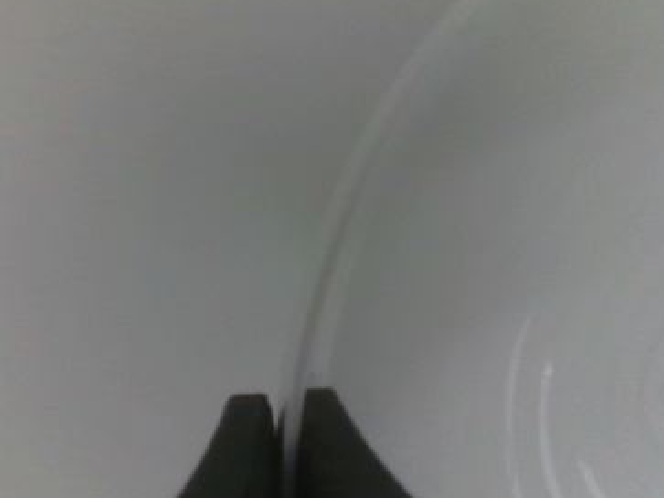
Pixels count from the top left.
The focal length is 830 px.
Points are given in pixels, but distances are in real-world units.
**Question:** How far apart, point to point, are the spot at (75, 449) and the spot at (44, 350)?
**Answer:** roughly 3.1 cm

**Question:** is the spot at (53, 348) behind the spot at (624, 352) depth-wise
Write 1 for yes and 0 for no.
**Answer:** 1

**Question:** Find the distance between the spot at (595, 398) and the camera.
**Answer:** roughly 15.5 cm

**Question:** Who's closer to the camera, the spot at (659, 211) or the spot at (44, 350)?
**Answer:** the spot at (659, 211)

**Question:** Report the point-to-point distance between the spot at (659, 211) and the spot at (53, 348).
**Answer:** roughly 17.3 cm

